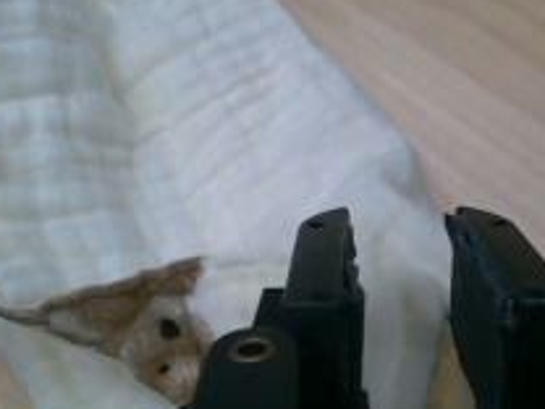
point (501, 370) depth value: 69 millimeters
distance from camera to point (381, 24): 193 millimeters
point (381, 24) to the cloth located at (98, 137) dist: 99 millimeters
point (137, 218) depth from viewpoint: 157 millimeters
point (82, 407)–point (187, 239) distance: 45 millimeters
